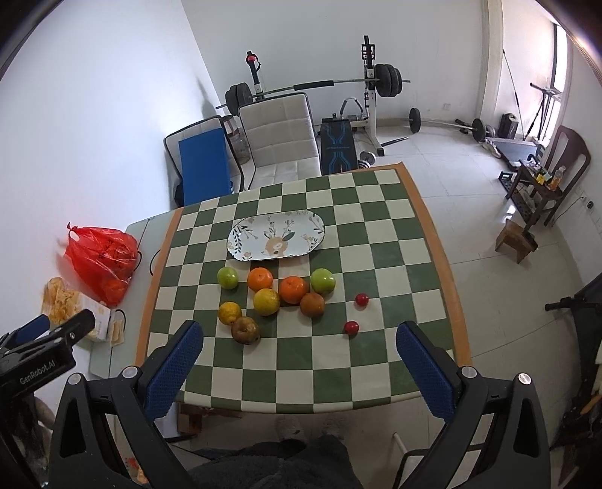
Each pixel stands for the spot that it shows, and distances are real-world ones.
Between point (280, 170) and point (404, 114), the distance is 1.81 meters.
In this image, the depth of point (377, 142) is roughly 1.91 meters.
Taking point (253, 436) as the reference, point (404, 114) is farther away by 1.04 meters.
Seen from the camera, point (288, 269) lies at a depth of 0.58 meters.
